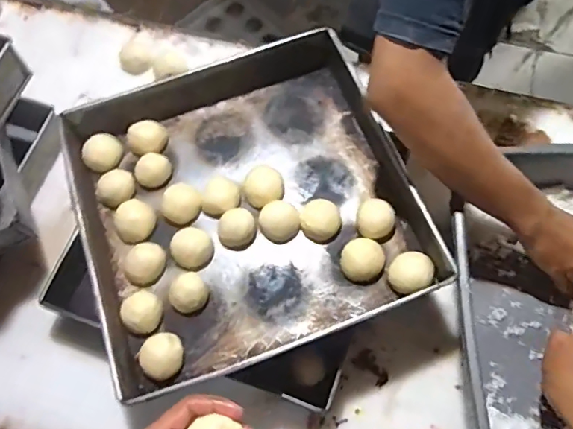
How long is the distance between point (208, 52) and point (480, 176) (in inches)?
21.94

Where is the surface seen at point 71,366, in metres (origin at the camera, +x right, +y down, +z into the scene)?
(-0.307, 0.218, 0.699)

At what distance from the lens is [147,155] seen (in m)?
0.713

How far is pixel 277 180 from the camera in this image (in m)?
0.700

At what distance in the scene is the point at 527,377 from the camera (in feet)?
2.167

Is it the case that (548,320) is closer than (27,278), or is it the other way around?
(548,320)

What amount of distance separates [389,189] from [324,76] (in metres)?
0.221

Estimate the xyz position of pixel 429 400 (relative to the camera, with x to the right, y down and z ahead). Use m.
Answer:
(0.191, 0.249, 0.654)

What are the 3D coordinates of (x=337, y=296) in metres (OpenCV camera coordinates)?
(0.068, 0.109, 0.648)

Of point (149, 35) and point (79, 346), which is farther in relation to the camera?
point (149, 35)

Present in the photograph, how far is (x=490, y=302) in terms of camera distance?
0.688 metres

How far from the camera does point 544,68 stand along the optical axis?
6.731 ft

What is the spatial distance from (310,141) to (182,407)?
43.8 centimetres

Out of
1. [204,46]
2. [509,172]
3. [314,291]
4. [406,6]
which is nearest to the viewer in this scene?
[406,6]

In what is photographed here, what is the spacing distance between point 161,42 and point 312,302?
0.587 m

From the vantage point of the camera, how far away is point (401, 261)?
64.0 cm

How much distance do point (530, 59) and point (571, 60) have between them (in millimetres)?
153

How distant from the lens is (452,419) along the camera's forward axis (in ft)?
2.100

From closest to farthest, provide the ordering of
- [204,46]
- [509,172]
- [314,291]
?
[509,172]
[314,291]
[204,46]

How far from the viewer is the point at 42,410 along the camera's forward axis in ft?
2.241

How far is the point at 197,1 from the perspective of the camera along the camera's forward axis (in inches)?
93.77

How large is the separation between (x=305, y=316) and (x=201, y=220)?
0.201 m

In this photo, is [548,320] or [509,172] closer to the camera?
[509,172]
